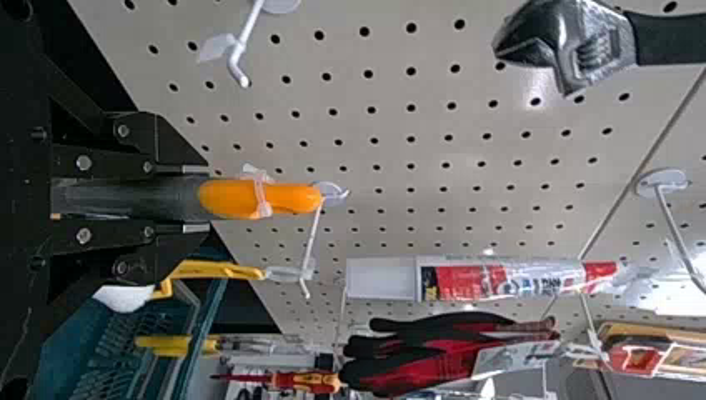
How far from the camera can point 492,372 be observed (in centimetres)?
38.9

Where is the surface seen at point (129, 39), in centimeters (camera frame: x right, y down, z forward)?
(-15.1, -10.8, 24.0)

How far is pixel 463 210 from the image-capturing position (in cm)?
34.4

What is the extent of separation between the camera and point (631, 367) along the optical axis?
53.1 cm

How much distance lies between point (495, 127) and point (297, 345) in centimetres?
32.3

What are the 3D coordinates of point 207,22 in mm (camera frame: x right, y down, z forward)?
(-93, -112, 228)

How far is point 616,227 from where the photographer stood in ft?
1.132

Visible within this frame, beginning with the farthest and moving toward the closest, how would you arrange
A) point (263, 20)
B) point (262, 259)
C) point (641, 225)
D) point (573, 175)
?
point (262, 259), point (641, 225), point (573, 175), point (263, 20)

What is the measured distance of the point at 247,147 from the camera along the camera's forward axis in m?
0.304

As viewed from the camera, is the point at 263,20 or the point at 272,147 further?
the point at 272,147

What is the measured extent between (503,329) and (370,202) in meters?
0.192

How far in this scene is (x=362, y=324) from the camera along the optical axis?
560 millimetres

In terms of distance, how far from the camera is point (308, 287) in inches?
18.93

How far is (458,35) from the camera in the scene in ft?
0.729

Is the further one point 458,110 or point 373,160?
point 373,160

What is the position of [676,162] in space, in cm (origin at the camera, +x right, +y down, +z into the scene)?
(25.6, -2.9, 28.3)

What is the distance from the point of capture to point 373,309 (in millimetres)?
518

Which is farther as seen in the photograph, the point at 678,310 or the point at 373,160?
the point at 678,310

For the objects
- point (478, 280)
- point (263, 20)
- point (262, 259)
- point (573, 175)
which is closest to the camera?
point (263, 20)

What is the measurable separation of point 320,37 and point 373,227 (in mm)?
198

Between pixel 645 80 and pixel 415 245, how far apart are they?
0.785ft

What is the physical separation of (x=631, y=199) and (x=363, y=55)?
0.270 m

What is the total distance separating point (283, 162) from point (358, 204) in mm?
83
